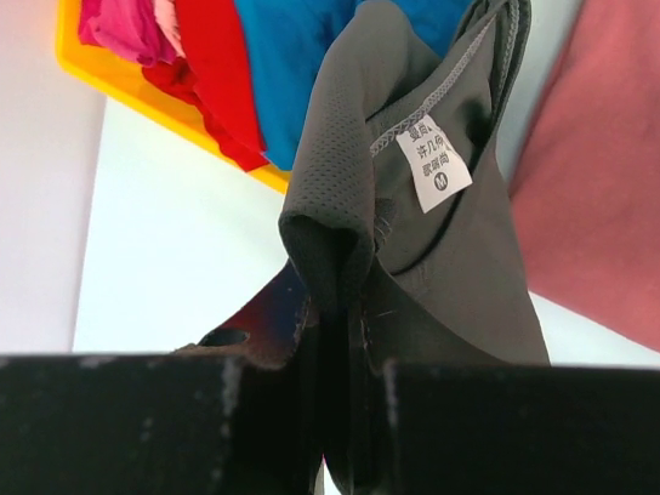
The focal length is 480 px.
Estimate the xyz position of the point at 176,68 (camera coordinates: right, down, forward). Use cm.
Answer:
(-13.7, -16.0, 42.6)

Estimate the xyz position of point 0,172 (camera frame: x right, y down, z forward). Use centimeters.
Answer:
(-33.6, -7.6, 48.4)

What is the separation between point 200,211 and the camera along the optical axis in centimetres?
47.2

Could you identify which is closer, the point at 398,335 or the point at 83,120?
the point at 398,335

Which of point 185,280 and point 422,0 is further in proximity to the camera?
point 185,280

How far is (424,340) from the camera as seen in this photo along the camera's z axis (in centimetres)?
7.6

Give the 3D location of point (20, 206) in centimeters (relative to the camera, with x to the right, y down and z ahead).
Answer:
(-33.8, -4.4, 51.8)

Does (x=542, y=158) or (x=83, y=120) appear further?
(x=83, y=120)

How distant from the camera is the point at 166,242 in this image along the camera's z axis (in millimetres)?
505

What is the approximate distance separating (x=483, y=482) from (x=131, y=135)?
54.6 cm

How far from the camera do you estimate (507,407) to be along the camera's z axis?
0.04 metres

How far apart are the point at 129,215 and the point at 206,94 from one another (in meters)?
0.23

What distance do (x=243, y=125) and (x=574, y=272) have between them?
0.807ft

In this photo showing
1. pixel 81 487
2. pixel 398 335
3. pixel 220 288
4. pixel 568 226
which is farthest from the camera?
pixel 220 288

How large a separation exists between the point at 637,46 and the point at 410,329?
262 millimetres

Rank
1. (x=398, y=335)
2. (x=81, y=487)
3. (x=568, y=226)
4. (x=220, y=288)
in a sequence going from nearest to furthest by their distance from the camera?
(x=81, y=487)
(x=398, y=335)
(x=568, y=226)
(x=220, y=288)

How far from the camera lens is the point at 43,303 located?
59.9 cm

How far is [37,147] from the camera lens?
50.4 centimetres

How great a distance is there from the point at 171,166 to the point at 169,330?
0.587 feet

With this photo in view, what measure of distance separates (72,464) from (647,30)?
1.040 ft

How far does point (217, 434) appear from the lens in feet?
0.12

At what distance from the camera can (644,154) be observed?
257mm

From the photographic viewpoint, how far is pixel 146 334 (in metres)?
0.55
